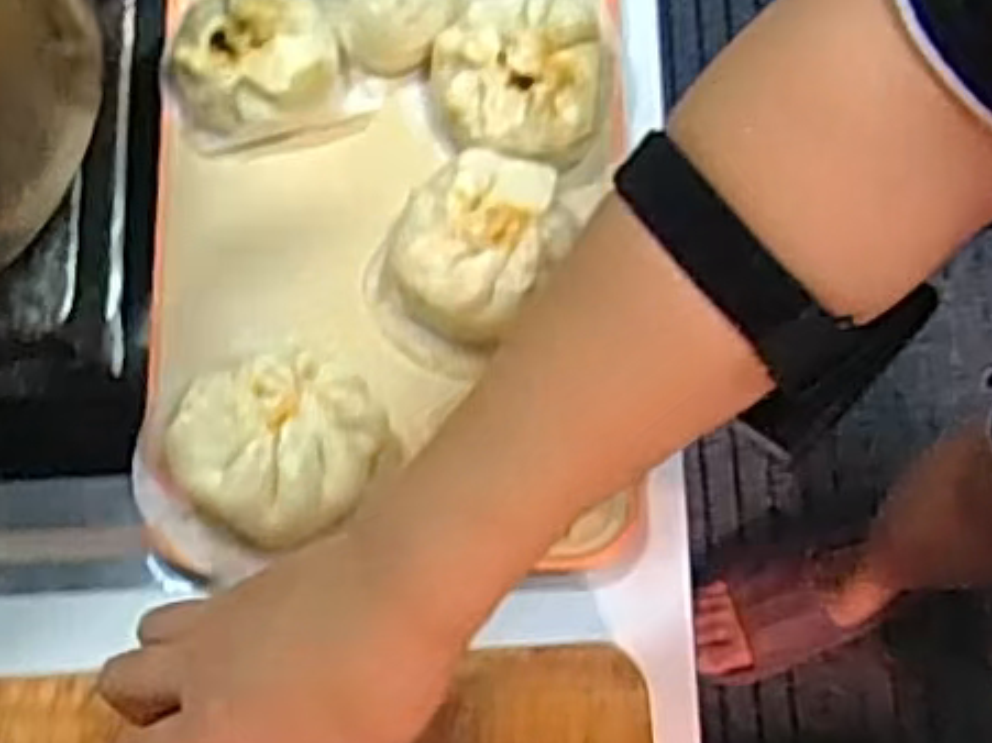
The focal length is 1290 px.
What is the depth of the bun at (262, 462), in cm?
50.2
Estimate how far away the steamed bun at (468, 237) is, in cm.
52.2
